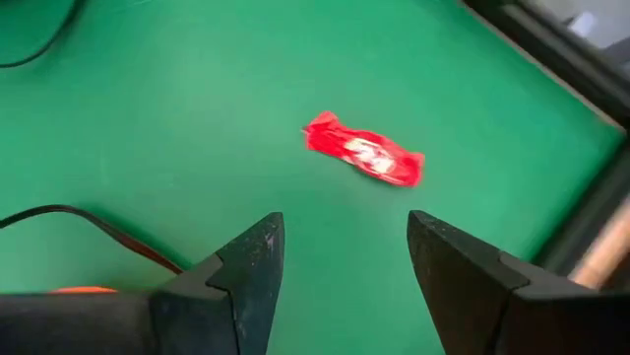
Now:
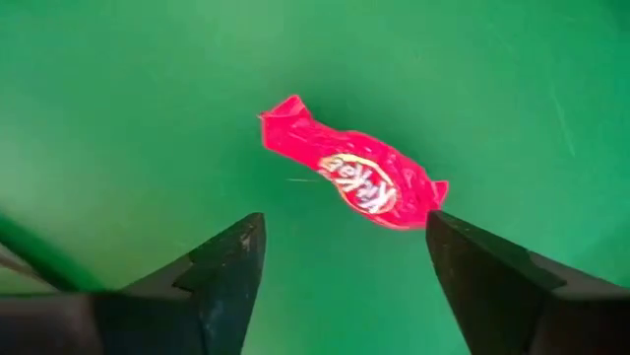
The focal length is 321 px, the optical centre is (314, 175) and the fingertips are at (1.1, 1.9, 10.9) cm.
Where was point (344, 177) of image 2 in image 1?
[361, 152]
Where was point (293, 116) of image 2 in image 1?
[327, 122]
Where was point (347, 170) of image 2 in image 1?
[362, 147]
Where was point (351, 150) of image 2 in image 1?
[362, 138]
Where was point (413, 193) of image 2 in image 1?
[404, 161]
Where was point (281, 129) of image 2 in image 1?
[319, 132]
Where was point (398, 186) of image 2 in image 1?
[395, 157]
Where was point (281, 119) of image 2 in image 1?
[319, 125]
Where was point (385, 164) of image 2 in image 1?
[384, 145]
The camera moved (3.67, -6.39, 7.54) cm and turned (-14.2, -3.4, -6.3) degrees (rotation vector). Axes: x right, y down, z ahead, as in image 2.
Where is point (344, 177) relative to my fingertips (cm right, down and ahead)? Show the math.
Same point in image 1: (361, 152)
Lens distortion: small
Without the rotation = (361, 152) rotated by (14.2, 3.4, 6.3) degrees = (390, 75)
Shift in y = 75 - 177 = -102 px
Pixels from centre = 75 - 175 = -100 px
Depth = (focal length * move down - pixels from centre * move ahead) / shift = (321 * (-6.39) - (-100) * 7.54) / (-102) = (-2051.19 - (-754)) / (-102) = -1297.19 / (-102) = 12.7 cm
Right of the camera = (x - centre x) * depth / focal length = (344 - 314) * 12.7 / 321 = 1.2 cm
Down from the camera = (y - centre y) * depth / focal length = (177 - 175) * 12.7 / 321 = 0.1 cm
From the fingertips = (right, down, depth) - fingertips = (1.2, 0.1, 12.7) - (1.1, 1.9, 10.9) = (0.1, -1.8, 1.8) cm
If I closed now, would that point be between the fingertips? no
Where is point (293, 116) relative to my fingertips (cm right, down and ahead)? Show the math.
Same point in image 1: (327, 122)
Lens distortion: small
Without the rotation = (327, 122) rotated by (14.2, 3.4, 6.3) degrees = (359, 38)
Shift in y = 38 - 116 = -78 px
Pixels from centre = 38 - 175 = -137 px
Depth = (focal length * move down - pixels from centre * move ahead) / shift = (321 * (-6.39) - (-137) * 7.54) / (-78) = (-2051.19 - (-1032.98)) / (-78) = -1018.21 / (-78) = 13.1 cm
Right of the camera = (x - centre x) * depth / focal length = (293 - 314) * 13.1 / 321 = -0.9 cm
Down from the camera = (y - centre y) * depth / focal length = (116 - 175) * 13.1 / 321 = -2.4 cm
From the fingertips = (right, down, depth) - fingertips = (-0.9, -2.4, 13.1) - (1.1, 1.9, 10.9) = (-2.0, -4.3, 2.2) cm
If I closed now, would that point be between the fingertips? no
